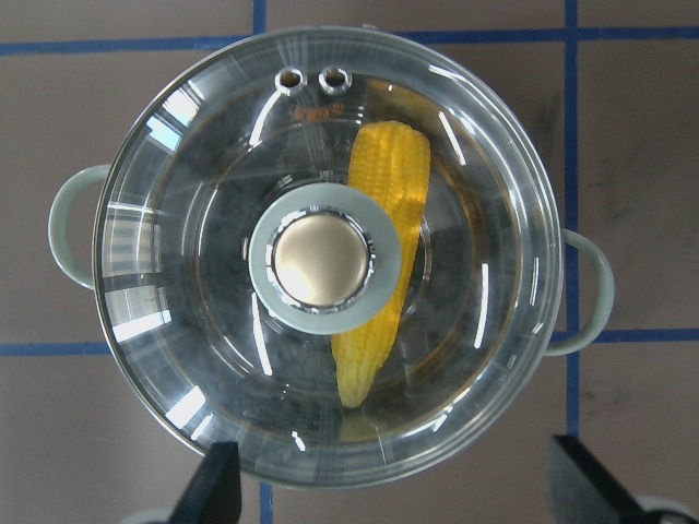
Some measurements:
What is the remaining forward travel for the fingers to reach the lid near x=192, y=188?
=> About 15 centimeters.
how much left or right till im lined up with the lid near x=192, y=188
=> 11 centimeters to the left or so.
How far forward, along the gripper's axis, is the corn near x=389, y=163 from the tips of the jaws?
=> Approx. 15 centimeters.
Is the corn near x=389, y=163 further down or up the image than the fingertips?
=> The corn near x=389, y=163 is further up in the image.
